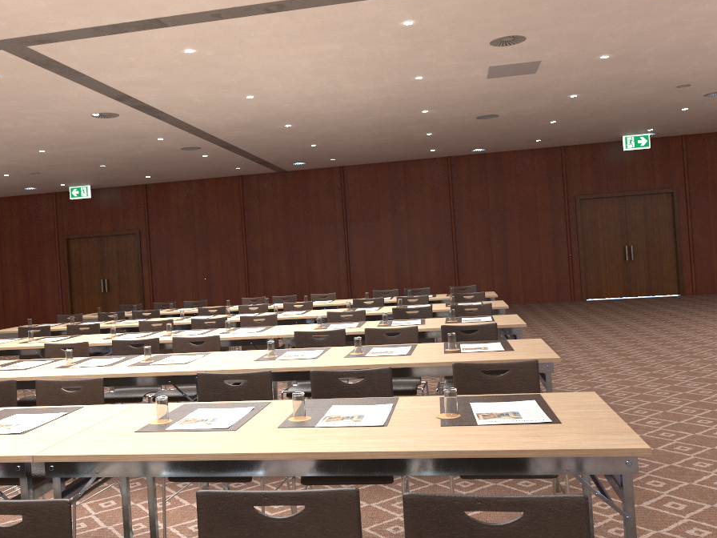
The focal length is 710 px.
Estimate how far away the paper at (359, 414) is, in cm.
310.5
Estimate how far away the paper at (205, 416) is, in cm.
324.0
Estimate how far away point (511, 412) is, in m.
2.973
